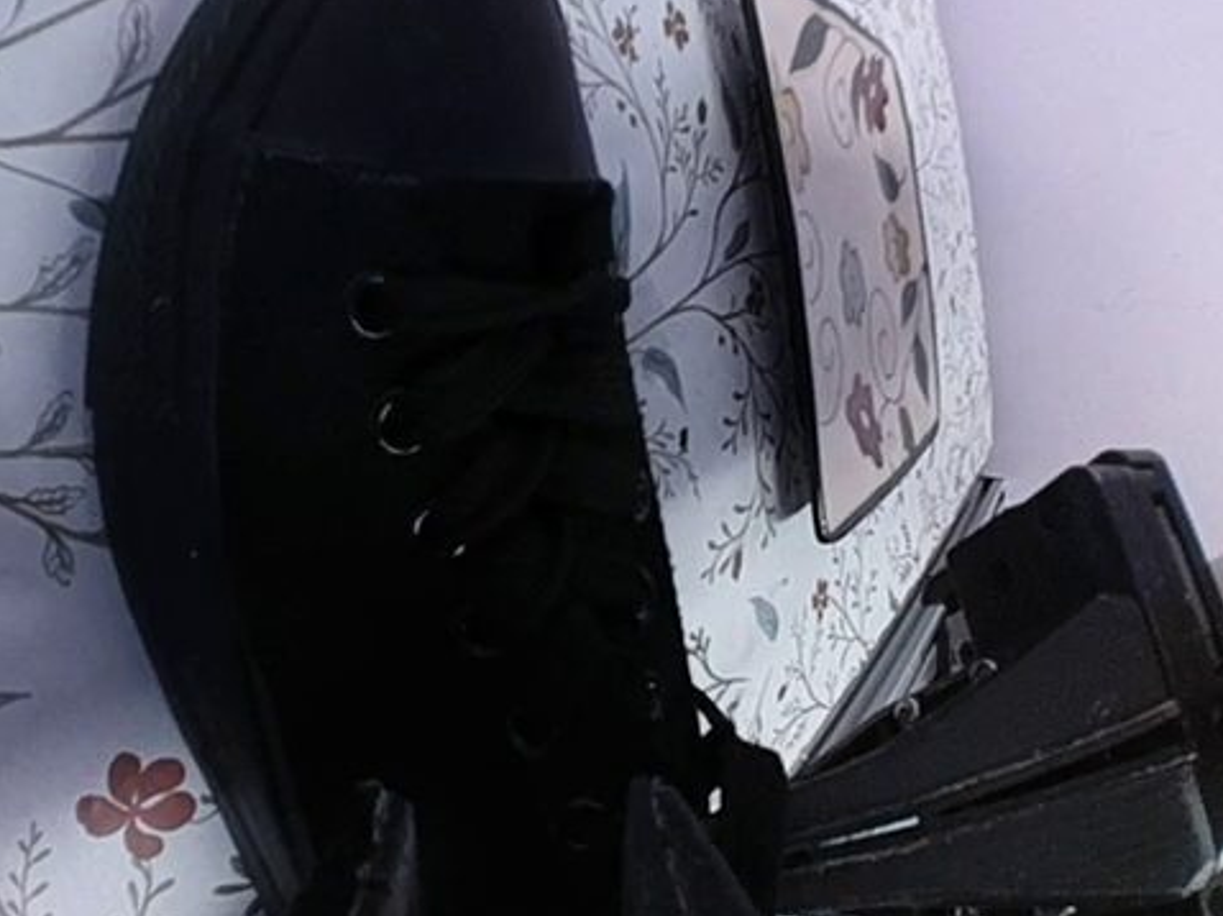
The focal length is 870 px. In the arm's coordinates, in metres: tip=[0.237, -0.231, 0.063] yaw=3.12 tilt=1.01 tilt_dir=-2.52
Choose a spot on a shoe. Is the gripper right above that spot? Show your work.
Shoe: at (377, 482)
Going straight down, the gripper lands at: (372, 773)
Gap right in the picture ≈ 0.001 m
Gap up in the picture ≈ 0.040 m
Picture right, in the arm's axes = (cos(yaw), sin(yaw)) = (cos(3.12), sin(3.12)) = (-1.000, 0.022)
Picture up, in the arm's axes = (-sin(yaw), cos(yaw)) = (-0.022, -1.000)
Move = gap right × picture right + gap up × picture up = 0.001 × (-1.000, 0.022) + 0.040 × (-0.022, -1.000) = (-0.002, -0.040) m
Target = tip + move = (0.237, -0.231) + (-0.002, -0.040) = (0.235, -0.271) m
Length of the move = √((-0.002)² + (-0.040)²) = 0.040 m
Lined up (within 0.02 m)? 0.040 ≥ 0.02, so no
